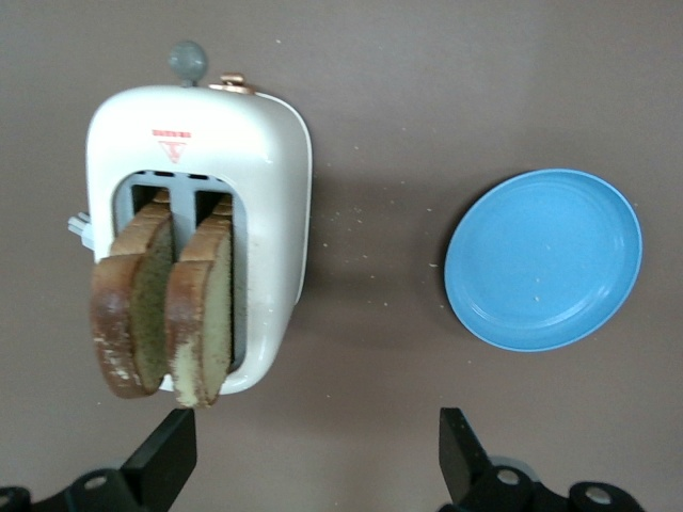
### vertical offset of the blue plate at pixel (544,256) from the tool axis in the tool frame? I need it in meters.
Move 0.042 m up.

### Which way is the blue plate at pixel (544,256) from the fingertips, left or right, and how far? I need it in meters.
Just about 0.221 m right.

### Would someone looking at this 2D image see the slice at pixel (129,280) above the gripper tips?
Yes.

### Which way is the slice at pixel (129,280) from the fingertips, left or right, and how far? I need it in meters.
Just about 0.104 m left.

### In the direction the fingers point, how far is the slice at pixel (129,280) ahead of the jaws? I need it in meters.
0.059 m ahead.

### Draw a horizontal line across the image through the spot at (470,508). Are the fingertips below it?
No.

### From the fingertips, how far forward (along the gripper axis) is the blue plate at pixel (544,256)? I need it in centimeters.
About 27.7 cm along the axis.

